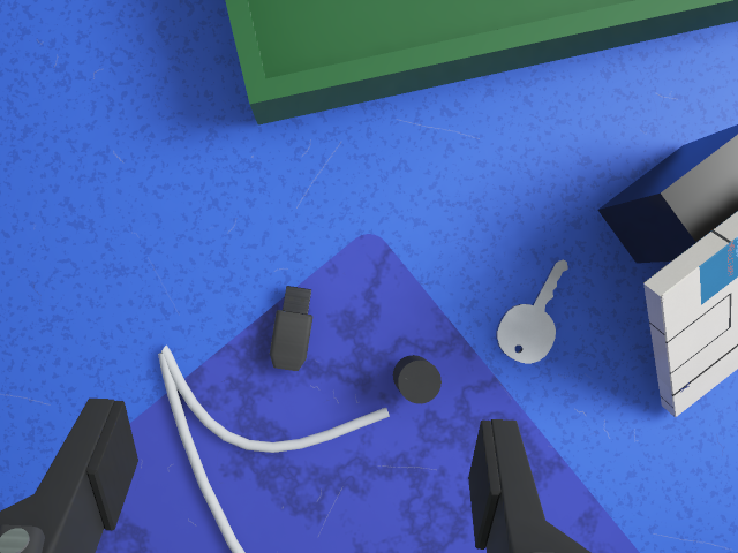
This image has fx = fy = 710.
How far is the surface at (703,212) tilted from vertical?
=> Approximately 90°.
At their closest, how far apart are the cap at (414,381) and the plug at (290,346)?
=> Approximately 1.7 inches.
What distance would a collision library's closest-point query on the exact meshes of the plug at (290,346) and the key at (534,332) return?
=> Approximately 3.5 inches.
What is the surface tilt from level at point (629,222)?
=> Approximately 90°.
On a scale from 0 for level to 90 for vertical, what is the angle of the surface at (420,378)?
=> Approximately 0°.
